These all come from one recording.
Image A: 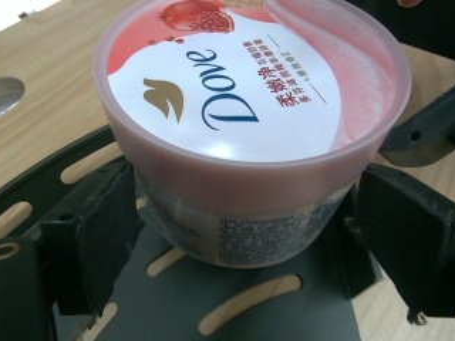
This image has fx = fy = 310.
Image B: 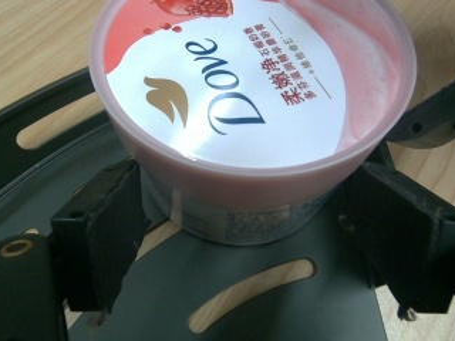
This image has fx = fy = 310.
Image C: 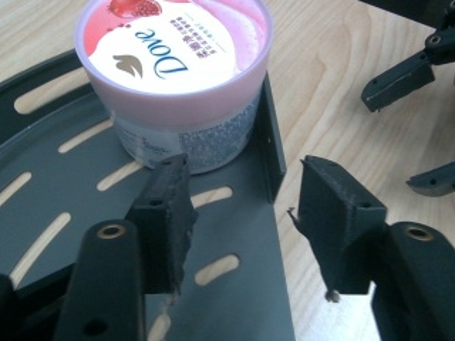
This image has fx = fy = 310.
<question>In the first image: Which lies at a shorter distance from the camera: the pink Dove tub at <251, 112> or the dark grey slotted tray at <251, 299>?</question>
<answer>The pink Dove tub</answer>
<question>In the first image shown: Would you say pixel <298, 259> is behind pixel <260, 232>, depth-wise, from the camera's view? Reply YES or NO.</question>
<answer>YES</answer>
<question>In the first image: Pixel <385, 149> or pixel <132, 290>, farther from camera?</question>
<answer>Pixel <132, 290></answer>
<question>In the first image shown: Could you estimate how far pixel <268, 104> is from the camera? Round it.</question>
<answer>About 7 cm</answer>
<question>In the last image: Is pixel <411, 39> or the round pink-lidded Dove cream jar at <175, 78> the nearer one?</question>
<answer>The round pink-lidded Dove cream jar at <175, 78></answer>
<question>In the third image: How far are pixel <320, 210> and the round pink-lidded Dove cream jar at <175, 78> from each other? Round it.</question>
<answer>About 8 cm</answer>
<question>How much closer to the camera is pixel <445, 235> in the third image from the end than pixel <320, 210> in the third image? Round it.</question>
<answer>3 cm</answer>
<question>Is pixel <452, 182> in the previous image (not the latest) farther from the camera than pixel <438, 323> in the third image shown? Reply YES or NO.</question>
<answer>YES</answer>
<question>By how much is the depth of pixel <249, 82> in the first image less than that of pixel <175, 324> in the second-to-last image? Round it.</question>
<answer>4 cm</answer>
